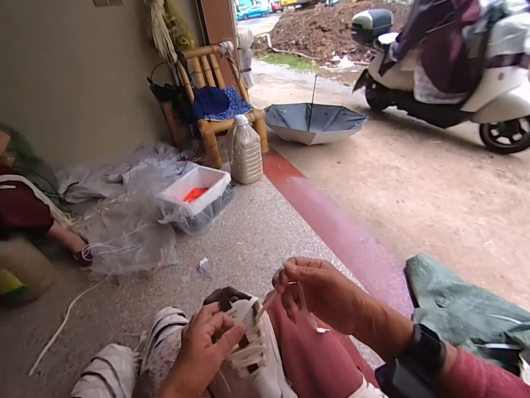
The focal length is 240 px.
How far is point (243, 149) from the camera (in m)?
1.402
